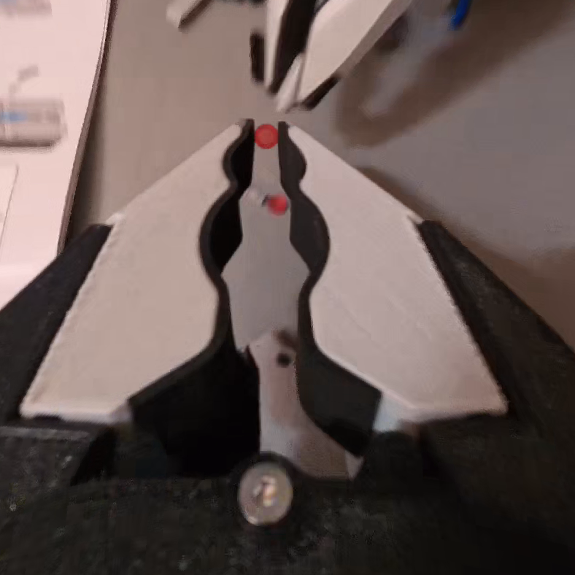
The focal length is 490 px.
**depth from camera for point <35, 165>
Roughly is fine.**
19 cm

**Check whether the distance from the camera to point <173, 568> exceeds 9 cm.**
no

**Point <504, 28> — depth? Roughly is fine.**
22 cm

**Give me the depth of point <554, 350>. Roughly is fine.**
8 cm

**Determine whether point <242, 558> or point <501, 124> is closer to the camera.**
point <242, 558>

